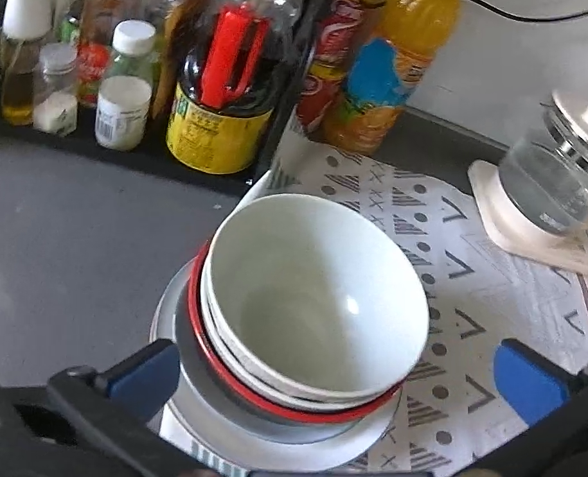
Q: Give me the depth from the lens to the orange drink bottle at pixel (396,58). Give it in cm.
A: 49.9 cm
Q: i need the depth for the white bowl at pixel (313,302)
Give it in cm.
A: 36.3 cm
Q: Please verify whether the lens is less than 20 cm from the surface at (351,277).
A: no
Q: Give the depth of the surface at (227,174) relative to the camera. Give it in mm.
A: 484 mm
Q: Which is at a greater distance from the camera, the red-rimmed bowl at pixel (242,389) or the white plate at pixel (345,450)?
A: the white plate
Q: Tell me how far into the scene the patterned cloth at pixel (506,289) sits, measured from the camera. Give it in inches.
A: 21.8 in
